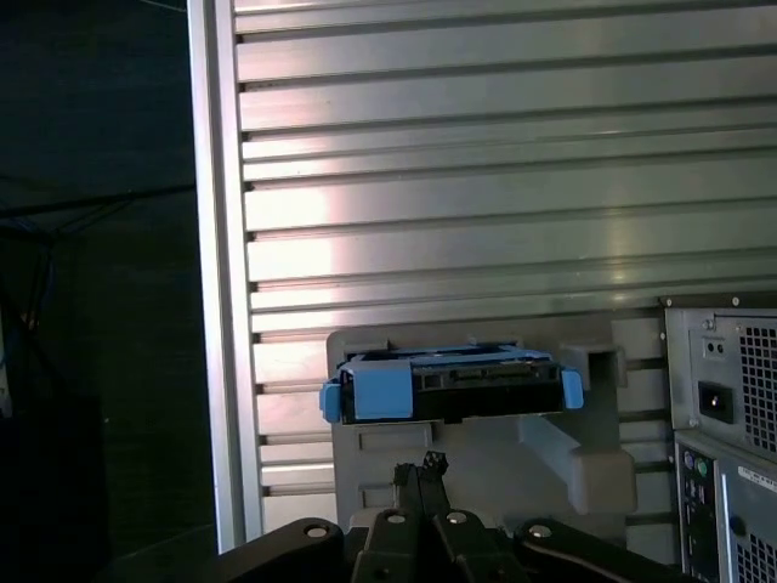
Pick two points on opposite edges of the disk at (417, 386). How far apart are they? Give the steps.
True size ≈ 11.3 cm
Opposite edges: (320, 393), (579, 375)
Size in pixels = √((579 - 320)² + (393 - 375)²) = 260 px
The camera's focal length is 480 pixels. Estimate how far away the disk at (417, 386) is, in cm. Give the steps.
Distance from the camera = focal length · true size / size in pixels = 480 · 11.3 / 260 = 20.9 cm
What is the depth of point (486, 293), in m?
0.372
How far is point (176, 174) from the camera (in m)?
1.213
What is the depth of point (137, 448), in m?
1.178
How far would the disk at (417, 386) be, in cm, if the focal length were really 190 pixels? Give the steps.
Distance from the camera = focal length · true size / size in pixels = 190 · 11.3 / 260 = 8.3 cm
